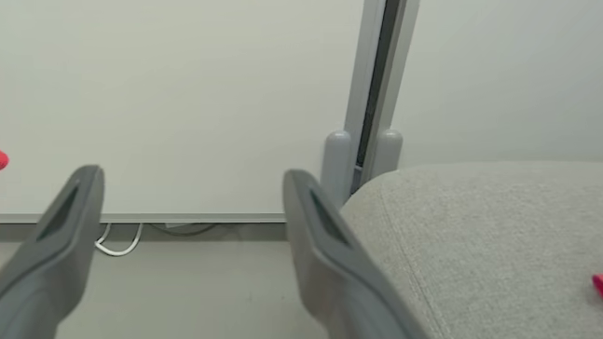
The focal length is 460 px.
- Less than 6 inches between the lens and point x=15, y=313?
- Yes.
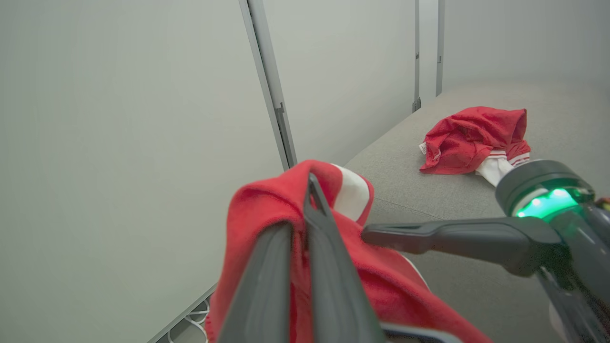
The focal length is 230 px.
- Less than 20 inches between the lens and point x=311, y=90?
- No.
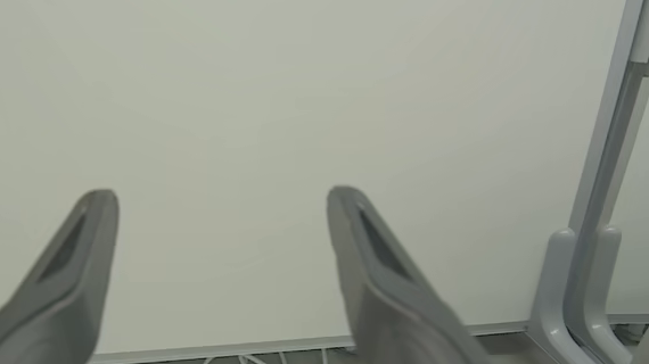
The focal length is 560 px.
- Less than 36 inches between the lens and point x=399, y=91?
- Yes.
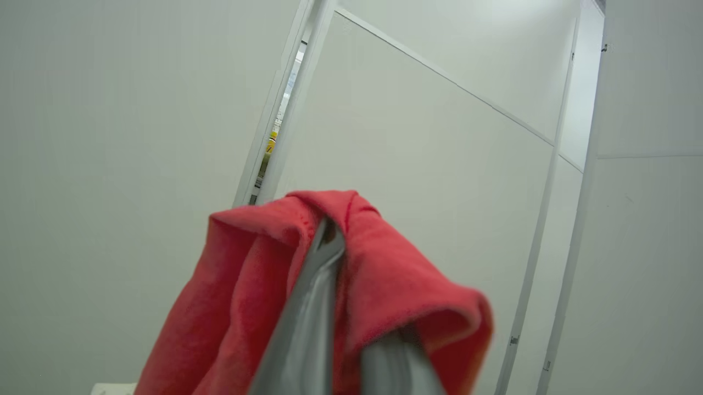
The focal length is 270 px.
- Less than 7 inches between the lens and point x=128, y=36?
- No.
